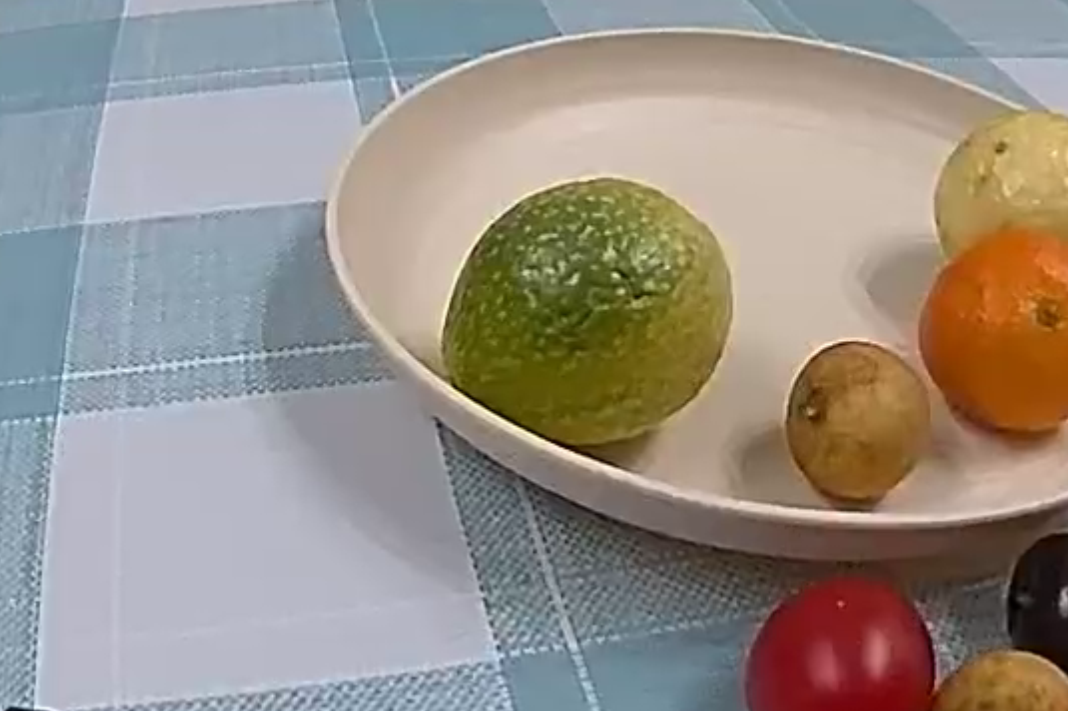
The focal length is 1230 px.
Is the green citrus more than 4 centimeters in width? Answer: Yes
Estimate the small brown fruit's real width, not how big it looks in the image. In centimeters, please. Just the number. Answer: 3.0
Which has the larger distance to the camera, the blue-and-white checked tablecloth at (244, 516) or the yellow lemon? Answer: yellow lemon
The cream plate or the green citrus, which one's closer? Answer: green citrus
